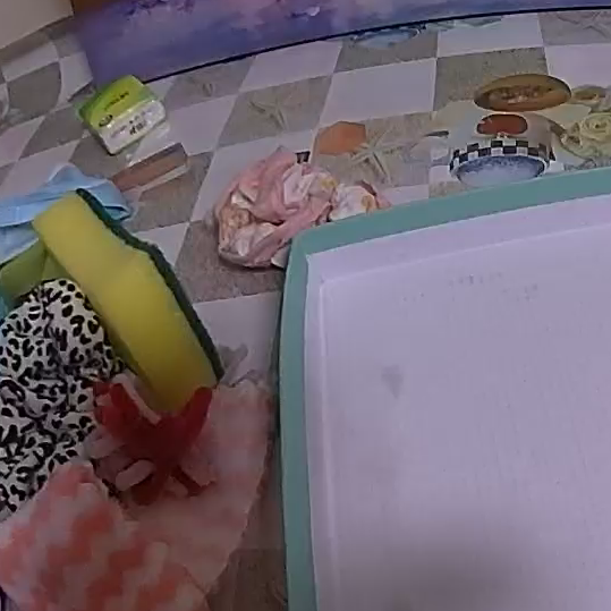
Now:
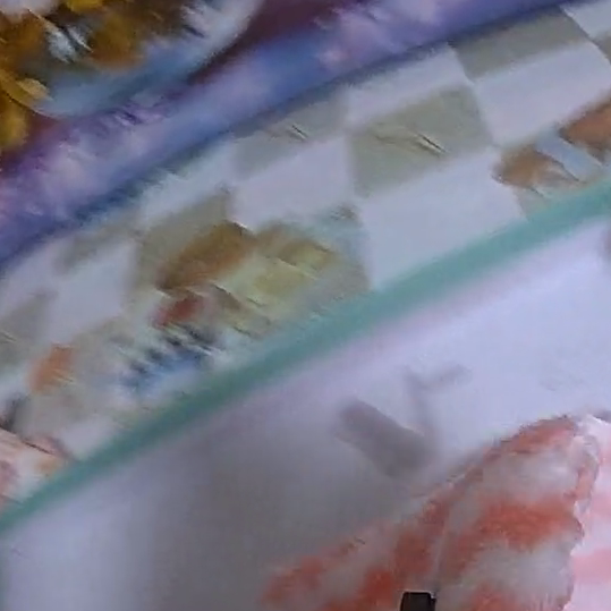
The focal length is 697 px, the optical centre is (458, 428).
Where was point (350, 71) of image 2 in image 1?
out of view
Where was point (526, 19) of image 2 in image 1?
out of view
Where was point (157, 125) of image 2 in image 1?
out of view
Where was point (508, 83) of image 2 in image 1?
out of view
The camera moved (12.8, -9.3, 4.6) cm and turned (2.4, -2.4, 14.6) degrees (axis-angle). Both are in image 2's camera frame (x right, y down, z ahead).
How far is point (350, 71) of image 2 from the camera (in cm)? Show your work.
Same point in image 1: out of view, so can't triangulate
Estimated depth ≈ 35.1 cm
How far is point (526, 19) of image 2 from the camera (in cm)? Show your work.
Same point in image 1: out of view, so can't triangulate
Estimated depth ≈ 33.3 cm
